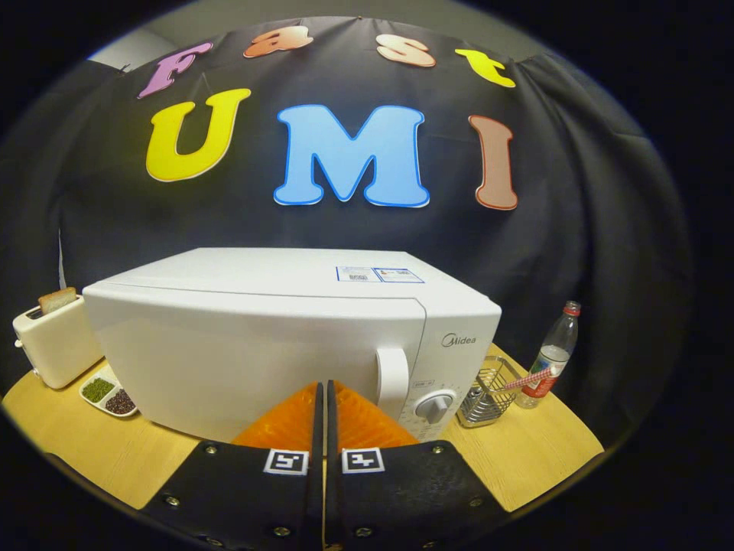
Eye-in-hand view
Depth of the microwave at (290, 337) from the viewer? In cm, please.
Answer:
15.3cm.
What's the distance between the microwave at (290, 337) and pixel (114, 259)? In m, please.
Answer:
0.726m.
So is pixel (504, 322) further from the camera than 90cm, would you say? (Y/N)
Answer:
N.
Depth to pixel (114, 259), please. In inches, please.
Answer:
17.2in.
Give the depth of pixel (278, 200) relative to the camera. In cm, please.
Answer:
51.9cm.
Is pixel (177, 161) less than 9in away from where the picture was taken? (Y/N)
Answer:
N.
